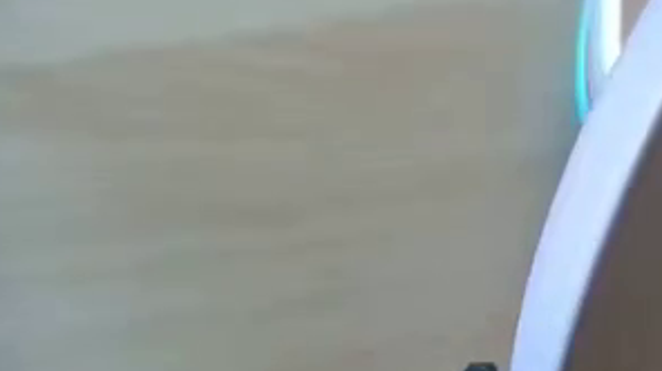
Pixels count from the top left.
Input: How far is the spot at pixel (262, 271) from me, looking through this camera? (in inches) Return JSON.
Output: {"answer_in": 8.6}
Input: What is the distance between the camera and the spot at pixel (649, 99)? (in inches) Return JSON.
Output: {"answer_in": 2.8}
Input: Depth reading at the spot at pixel (206, 347)? (in inches) Return JSON.
Output: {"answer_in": 8.4}
Input: How much distance separates the camera from the spot at pixel (115, 226)? (in inches) Return JSON.
Output: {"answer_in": 8.8}
Input: What depth would a depth sensor at the camera report for the spot at pixel (354, 74)? (in inches) Return JSON.
Output: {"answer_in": 9.3}
Input: is the spot at pixel (88, 287) closer than 20 inches to the camera
Return JSON.
Output: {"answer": true}
Input: Give me the depth of the spot at pixel (464, 7). (in inches) Return JSON.
Output: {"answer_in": 9.5}
